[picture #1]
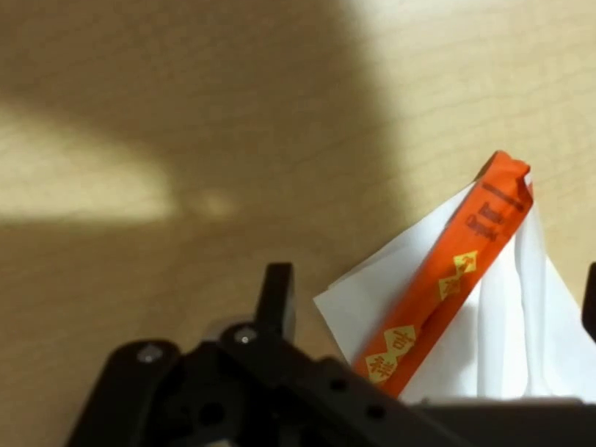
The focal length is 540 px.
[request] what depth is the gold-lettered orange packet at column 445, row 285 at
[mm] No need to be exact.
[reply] 232 mm
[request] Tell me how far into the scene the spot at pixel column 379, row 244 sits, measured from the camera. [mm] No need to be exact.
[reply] 234 mm
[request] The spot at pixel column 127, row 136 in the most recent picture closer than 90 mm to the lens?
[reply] no
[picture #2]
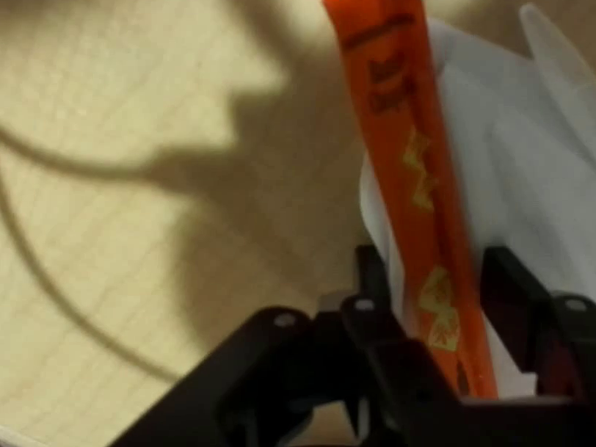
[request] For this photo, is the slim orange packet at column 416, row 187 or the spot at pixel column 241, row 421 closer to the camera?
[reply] the spot at pixel column 241, row 421
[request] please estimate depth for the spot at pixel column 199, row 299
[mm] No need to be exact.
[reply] 196 mm
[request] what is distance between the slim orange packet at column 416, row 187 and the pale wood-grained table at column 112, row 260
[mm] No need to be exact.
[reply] 107 mm
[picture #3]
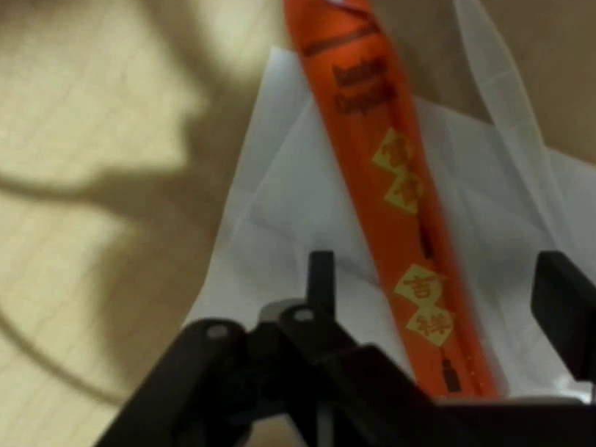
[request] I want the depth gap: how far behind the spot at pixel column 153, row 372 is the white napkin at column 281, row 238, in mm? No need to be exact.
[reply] 69 mm
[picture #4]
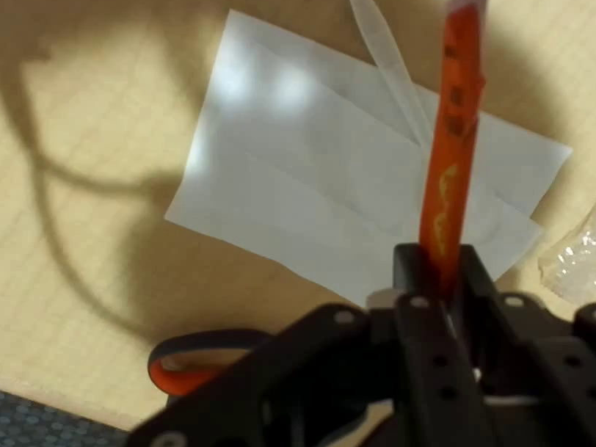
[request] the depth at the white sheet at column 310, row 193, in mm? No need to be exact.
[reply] 258 mm
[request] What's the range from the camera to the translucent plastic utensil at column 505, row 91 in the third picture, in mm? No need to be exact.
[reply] 148 mm
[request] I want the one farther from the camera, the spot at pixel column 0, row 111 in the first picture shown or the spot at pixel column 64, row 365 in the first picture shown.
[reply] the spot at pixel column 64, row 365 in the first picture shown
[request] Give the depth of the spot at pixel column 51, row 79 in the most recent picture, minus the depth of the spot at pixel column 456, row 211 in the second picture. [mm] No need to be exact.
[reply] 73 mm
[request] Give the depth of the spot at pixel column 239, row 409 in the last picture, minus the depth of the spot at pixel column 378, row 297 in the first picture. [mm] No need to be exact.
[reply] -148 mm
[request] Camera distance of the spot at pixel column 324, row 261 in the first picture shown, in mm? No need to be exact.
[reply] 235 mm
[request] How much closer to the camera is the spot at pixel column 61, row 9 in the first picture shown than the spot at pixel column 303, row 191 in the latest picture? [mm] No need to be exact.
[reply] 56 mm
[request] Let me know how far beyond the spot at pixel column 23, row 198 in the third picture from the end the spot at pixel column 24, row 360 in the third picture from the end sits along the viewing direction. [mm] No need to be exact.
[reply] 39 mm
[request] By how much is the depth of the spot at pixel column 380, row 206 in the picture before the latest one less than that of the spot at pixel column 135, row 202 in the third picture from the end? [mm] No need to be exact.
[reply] 25 mm
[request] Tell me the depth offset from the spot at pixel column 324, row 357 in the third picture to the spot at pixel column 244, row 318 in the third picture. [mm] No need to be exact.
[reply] 86 mm
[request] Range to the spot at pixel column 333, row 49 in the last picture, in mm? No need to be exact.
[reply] 226 mm
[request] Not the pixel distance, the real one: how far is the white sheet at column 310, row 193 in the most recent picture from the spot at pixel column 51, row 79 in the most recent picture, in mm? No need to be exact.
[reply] 119 mm
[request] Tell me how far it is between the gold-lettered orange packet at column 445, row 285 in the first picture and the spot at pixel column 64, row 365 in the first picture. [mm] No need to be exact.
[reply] 170 mm
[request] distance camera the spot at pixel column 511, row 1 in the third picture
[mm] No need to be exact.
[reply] 137 mm
